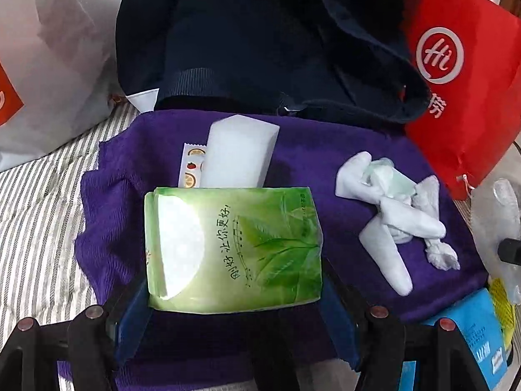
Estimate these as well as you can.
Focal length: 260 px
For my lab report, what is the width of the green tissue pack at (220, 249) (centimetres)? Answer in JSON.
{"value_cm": 5.1}
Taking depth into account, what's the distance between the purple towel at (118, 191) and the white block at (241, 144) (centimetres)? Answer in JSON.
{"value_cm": 8.9}
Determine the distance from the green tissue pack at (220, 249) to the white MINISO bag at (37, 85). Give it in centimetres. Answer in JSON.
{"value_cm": 20.6}
